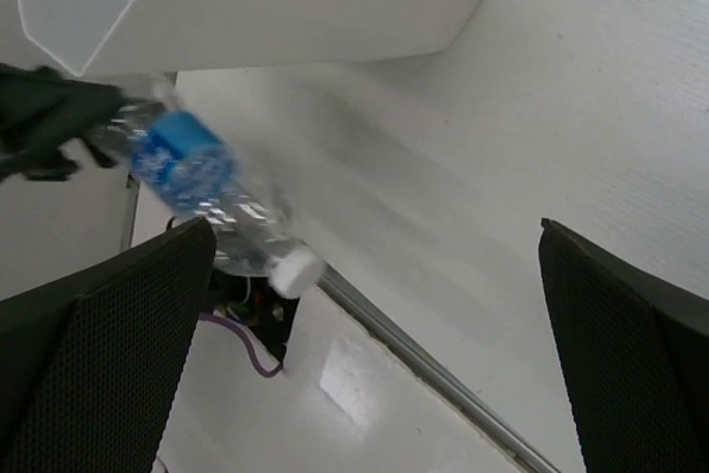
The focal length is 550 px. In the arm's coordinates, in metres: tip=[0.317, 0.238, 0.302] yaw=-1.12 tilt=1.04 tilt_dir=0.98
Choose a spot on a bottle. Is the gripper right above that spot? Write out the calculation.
Bottle: at (176, 154)
Going straight down, the gripper lands at: (670, 178)
Error right in the picture ≈ -0.226 m
Error up in the picture ≈ 0.015 m
Picture right, in the arm's axes = (cos(yaw), sin(yaw)) = (cos(-1.12), sin(-1.12)) = (0.436, -0.900)
Picture up, in the arm's axes = (-sin(yaw), cos(yaw)) = (0.900, 0.436)
Move = error right × picture right + error up × picture up = -0.226 × (0.436, -0.900) + 0.015 × (0.900, 0.436) = (-0.085, 0.210) m
New position = tip + move = (0.317, 0.238) + (-0.085, 0.210) = (0.232, 0.448) m
Length of the move = √((-0.085)² + 0.210²) = 0.227 m
Lined up (within 0.02 m)? 0.227 ≥ 0.02, so no
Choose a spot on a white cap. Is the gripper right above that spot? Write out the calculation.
White cap: at (301, 269)
Going straight down, the gripper lands at: (670, 178)
Error right in the picture ≈ -0.147 m
Error up in the picture ≈ -0.051 m
Picture right, in the arm's axes = (cos(yaw), sin(yaw)) = (cos(-1.12), sin(-1.12)) = (0.436, -0.900)
Picture up, in the arm's axes = (-sin(yaw), cos(yaw)) = (0.900, 0.436)
Move = error right × picture right + error up × picture up = -0.147 × (0.436, -0.900) + (-0.051) × (0.900, 0.436) = (-0.110, 0.110) m
New position = tip + move = (0.317, 0.238) + (-0.110, 0.110) = (0.207, 0.348) m
Length of the move = √((-0.110)² + 0.110²) = 0.156 m
Lined up (within 0.02 m)? 0.156 ≥ 0.02, so no
